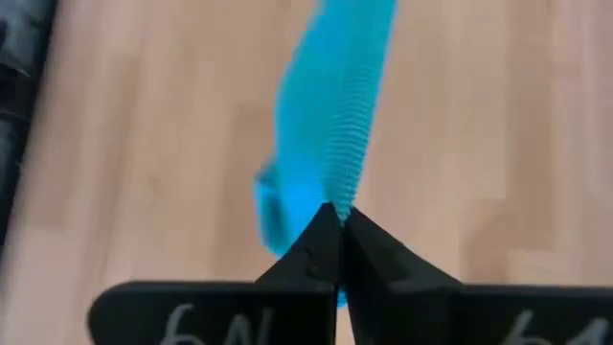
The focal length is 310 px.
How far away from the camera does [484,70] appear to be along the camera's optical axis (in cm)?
32.7

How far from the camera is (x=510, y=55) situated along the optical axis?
33.1 cm

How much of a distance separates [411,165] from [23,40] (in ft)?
1.293

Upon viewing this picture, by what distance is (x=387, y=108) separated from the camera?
1.033ft

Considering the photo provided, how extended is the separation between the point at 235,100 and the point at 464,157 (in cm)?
23.4

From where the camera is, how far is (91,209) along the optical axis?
0.286m

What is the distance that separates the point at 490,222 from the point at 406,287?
11.59 inches

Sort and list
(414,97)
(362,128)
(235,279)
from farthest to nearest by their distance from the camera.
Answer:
1. (414,97)
2. (235,279)
3. (362,128)

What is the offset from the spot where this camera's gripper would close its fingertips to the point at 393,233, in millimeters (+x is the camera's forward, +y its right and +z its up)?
(187, 73, -40)

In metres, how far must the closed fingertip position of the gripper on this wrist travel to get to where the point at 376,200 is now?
0.200

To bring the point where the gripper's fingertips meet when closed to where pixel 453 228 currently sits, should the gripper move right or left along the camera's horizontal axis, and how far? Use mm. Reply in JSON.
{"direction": "right", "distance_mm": 132}

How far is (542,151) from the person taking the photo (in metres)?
0.315

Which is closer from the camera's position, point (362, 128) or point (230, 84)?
point (362, 128)

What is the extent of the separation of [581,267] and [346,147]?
0.327 m

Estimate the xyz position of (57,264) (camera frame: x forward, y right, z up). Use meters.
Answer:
(0.277, -0.221, -0.084)

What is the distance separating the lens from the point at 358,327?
7.5cm

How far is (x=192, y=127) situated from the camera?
302 mm

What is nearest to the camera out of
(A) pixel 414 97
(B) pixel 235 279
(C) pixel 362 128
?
(C) pixel 362 128

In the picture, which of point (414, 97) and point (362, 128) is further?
point (414, 97)

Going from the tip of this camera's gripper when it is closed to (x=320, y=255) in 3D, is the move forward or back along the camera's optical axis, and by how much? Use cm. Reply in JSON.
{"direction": "back", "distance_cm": 3.8}

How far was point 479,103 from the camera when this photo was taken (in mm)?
321

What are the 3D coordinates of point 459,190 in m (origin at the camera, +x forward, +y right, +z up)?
(0.305, 0.151, -0.019)

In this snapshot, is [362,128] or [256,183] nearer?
[362,128]

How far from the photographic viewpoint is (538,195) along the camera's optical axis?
0.308 meters

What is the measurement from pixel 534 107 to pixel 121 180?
0.420 m

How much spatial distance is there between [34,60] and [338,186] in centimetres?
35.1

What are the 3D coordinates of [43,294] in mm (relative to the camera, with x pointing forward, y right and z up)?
(273, -231, -109)
